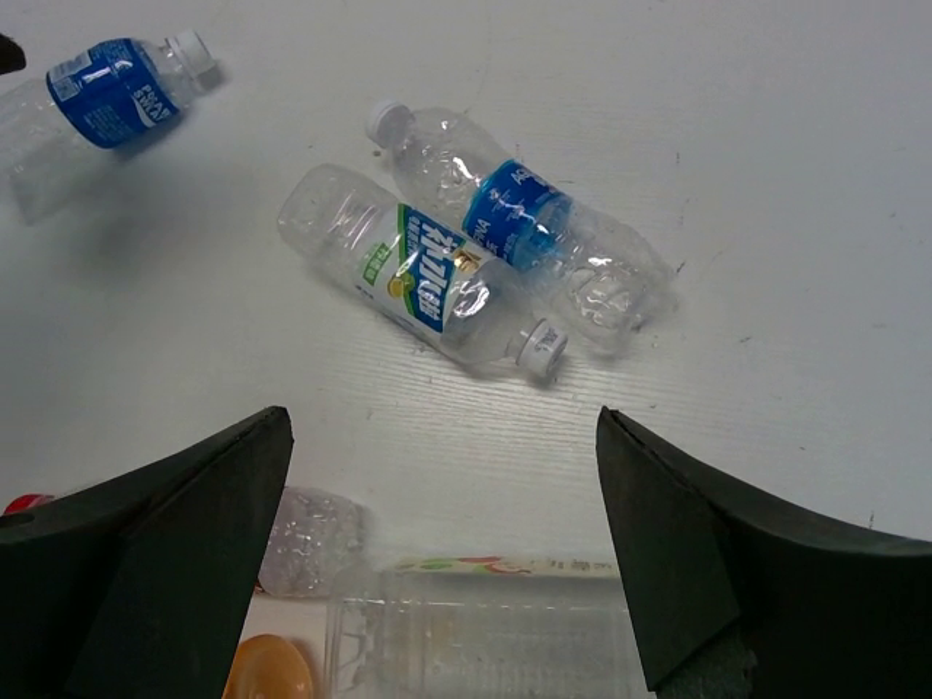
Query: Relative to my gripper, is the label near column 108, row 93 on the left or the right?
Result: left
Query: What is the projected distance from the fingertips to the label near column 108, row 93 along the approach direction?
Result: 33.3 cm
